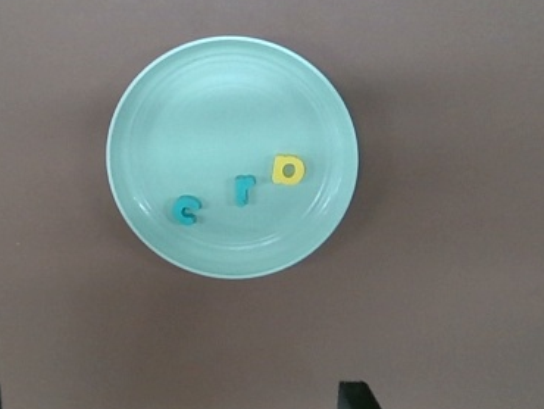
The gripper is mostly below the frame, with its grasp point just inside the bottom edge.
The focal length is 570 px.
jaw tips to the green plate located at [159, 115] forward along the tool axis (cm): 30
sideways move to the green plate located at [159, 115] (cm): 3 to the left
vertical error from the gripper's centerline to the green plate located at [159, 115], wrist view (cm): 9 up
